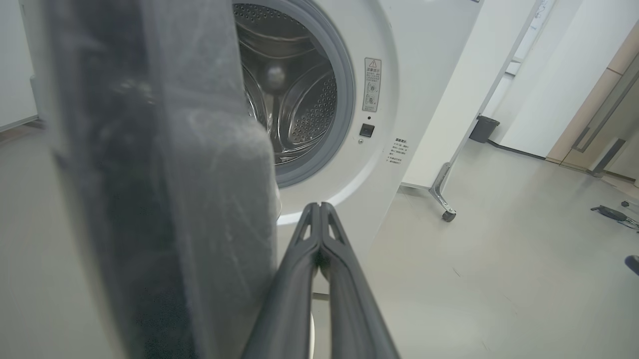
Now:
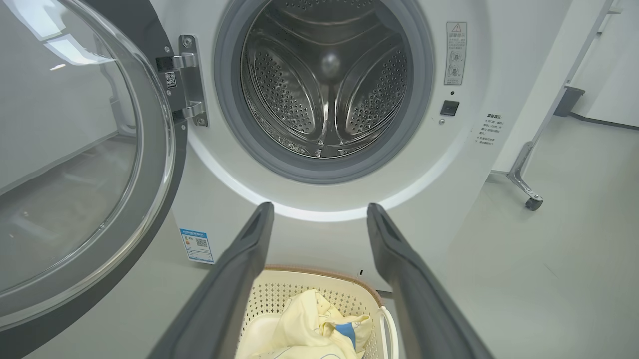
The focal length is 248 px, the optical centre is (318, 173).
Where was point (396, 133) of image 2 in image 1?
[322, 148]
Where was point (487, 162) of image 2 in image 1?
[396, 178]
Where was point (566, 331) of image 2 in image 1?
[465, 326]
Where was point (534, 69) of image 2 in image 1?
[432, 104]
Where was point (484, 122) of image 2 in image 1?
[393, 145]
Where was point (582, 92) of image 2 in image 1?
[497, 123]
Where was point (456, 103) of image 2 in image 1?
[372, 127]
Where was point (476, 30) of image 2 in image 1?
[388, 67]
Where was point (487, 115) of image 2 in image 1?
[395, 139]
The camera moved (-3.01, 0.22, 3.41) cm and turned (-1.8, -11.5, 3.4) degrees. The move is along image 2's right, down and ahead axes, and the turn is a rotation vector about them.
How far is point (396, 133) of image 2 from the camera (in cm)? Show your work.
Match in image 1: (322, 148)
Lens distortion: small
Without the rotation = (322, 148) rotated by (1.8, 11.5, -3.4) degrees = (371, 138)
Shift in x = 371 - 396 = -25 px
Pixels from centre = 371 - 318 = 53 px
Depth = (focal length * move right - pixels from centre * move ahead) / shift = (248 * (-3.01) - 53 * 3.41) / (-25) = (-746.48 - 180.73) / (-25) = -927.21 / (-25) = 37.1 cm
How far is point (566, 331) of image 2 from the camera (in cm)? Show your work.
Match in image 1: (465, 326)
Lens distortion: too large to triangulate
Depth ~ 53.6 cm
